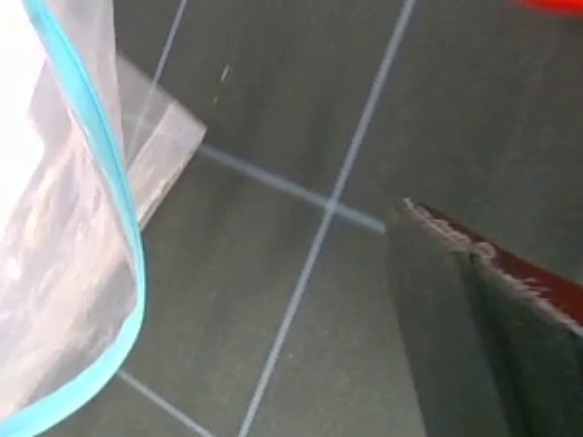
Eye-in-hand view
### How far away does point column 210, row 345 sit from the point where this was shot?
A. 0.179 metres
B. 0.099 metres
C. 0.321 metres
C.

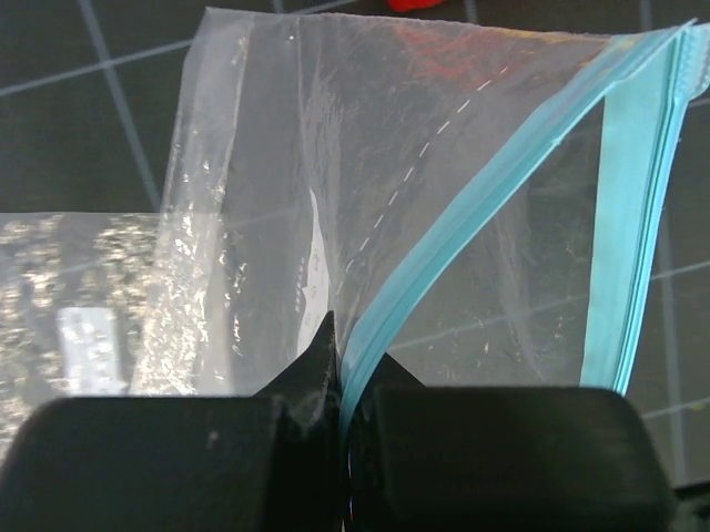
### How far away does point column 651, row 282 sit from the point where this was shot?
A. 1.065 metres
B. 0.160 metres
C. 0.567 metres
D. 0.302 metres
D.

